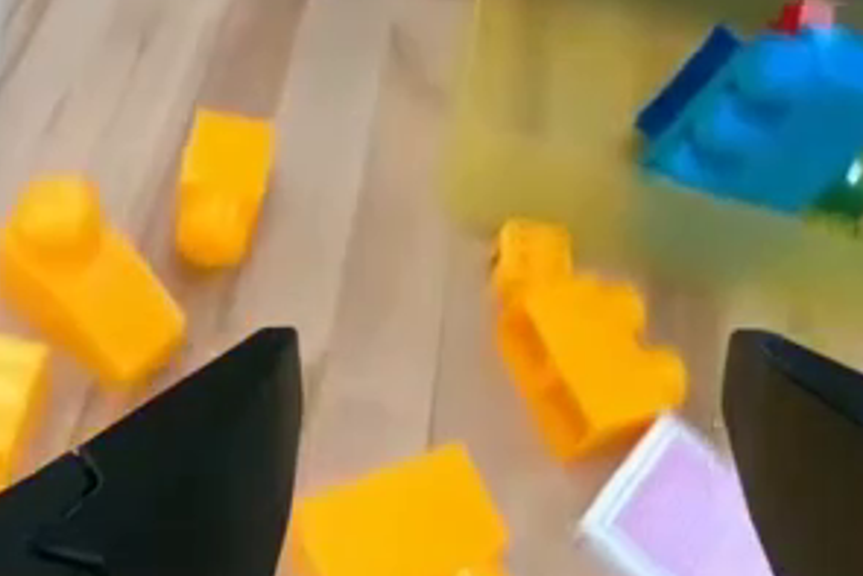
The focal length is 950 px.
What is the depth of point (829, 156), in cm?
37.9
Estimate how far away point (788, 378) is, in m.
0.090
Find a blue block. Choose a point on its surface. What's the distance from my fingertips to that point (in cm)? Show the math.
Where the fingertips would meet: at (526, 379), depth ~ 11.0 cm
Blue block: at (788, 115), depth ~ 36.4 cm
Ahead = object depth - fingertip depth = 36.4 - 11.0 = 25.4 cm
Right of the fingertips ~ 12.4 cm
Down from the fingertips ~ -5.7 cm
Total distance = sqrt(ahead**2 + right**2 + down**2) = sqrt(25.4**2 + 12.4**2 + (-5.7)**2) = 28.8 cm
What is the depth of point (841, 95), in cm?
35.3
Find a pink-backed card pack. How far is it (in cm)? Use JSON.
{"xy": [671, 530], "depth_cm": 34.3}
